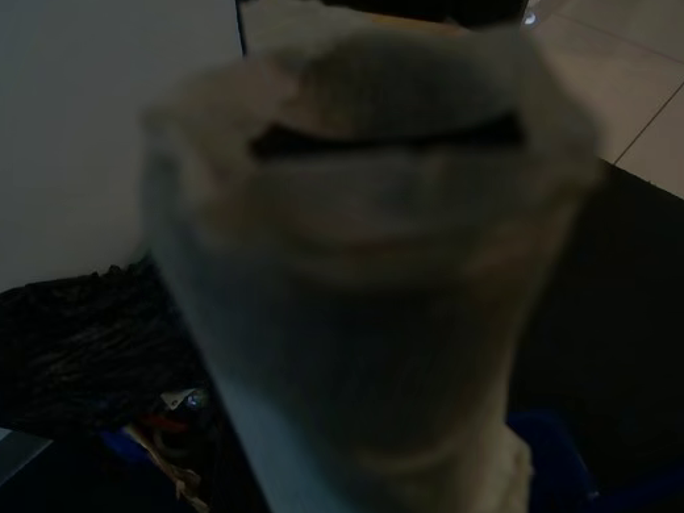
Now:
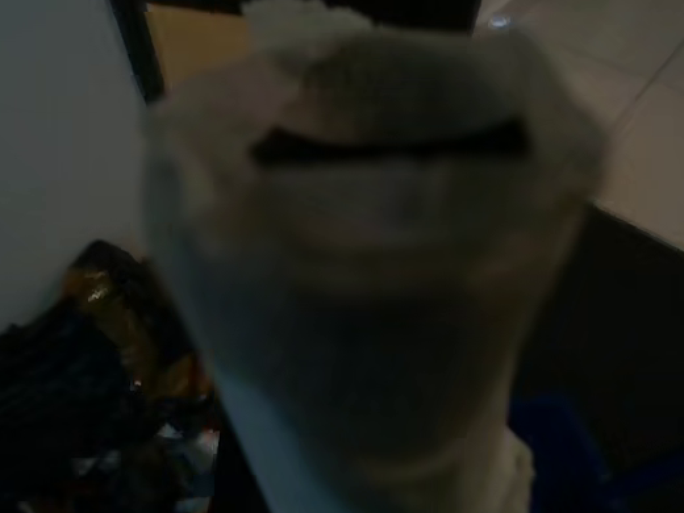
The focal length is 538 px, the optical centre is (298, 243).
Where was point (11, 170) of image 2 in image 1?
[130, 118]
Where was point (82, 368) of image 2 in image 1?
[178, 309]
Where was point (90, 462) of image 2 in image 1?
[180, 398]
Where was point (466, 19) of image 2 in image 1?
[516, 3]
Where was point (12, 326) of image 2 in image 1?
[115, 268]
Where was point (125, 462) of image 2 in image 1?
[213, 399]
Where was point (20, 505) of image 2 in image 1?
[124, 429]
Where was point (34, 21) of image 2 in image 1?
out of view
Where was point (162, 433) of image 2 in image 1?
hidden
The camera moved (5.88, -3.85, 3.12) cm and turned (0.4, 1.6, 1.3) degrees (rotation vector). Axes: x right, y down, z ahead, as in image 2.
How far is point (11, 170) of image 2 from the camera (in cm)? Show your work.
In image 1: (130, 118)
Lens distortion: small
With the camera's turn undone = (130, 118) rotated by (-0.4, -1.6, -1.3) degrees = (111, 125)
Shift in x = 111 − 11 = 100 px
Pixels from centre = 111 − 298 = -187 px
Depth = (focal length × move right − pixels from centre × move ahead) / shift = (538 × 5.88 − (-187) × 3.12) / 100 = (3163.44 − (-583.44)) / 100 = 3746.88 / 100 = 37.5 cm
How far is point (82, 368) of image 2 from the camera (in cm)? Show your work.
In image 1: (178, 309)
Lens distortion: small
With the camera's turn undone = (178, 309) rotated by (-0.4, -1.6, -1.3) degrees = (164, 316)
Shift in x = 164 − 82 = 82 px
Pixels from centre = 164 − 298 = -134 px
Depth = (focal length × move right − pixels from centre × move ahead) / shift = (538 × 5.88 − (-134) × 3.12) / 82 = (3163.44 − (-418.08)) / 82 = 3581.52 / 82 = 43.7 cm
